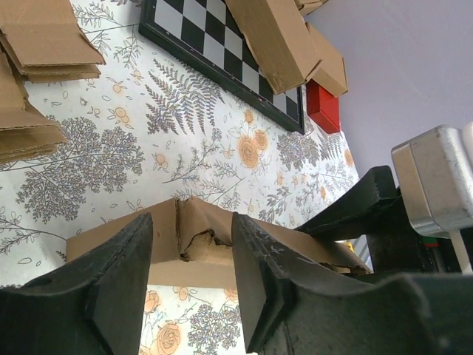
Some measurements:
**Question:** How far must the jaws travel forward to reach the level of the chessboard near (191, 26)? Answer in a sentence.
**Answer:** The approach depth from the fingertips to the chessboard near (191, 26) is about 29.3 cm.

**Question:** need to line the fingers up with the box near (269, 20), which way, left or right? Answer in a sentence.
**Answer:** To grasp the box near (269, 20), the jaws have to slide right.

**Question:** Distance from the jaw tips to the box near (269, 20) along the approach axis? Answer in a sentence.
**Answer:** The fingertips would draw level with the box near (269, 20) after a forward move of 34.6 cm.

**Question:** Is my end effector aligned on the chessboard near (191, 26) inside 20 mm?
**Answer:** no

